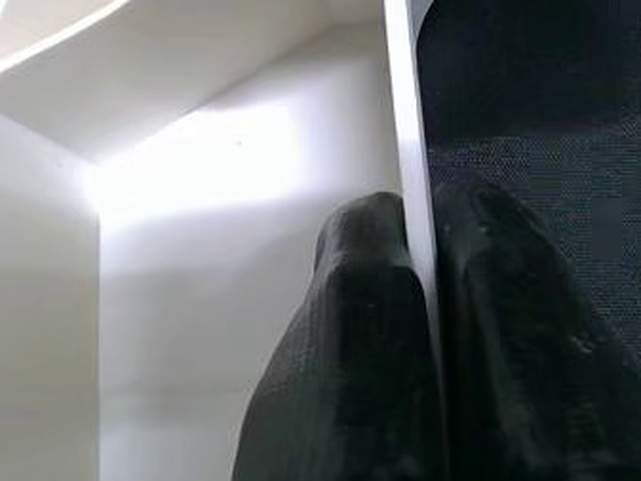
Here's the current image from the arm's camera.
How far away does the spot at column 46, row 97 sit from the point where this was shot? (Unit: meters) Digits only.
0.139
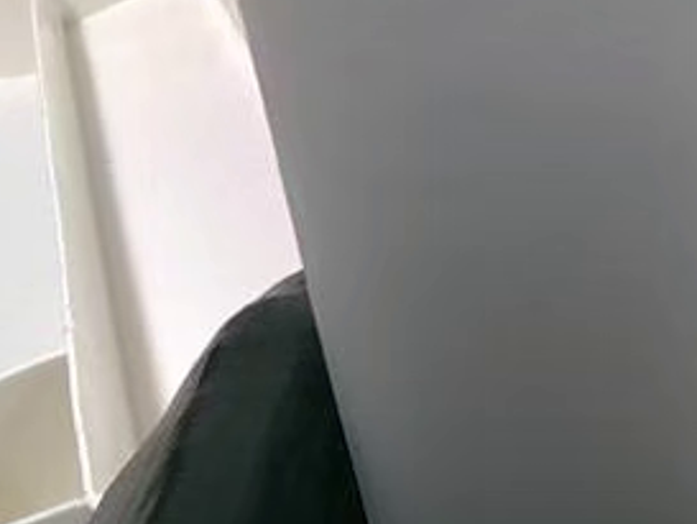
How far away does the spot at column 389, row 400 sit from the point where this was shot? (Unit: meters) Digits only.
0.064
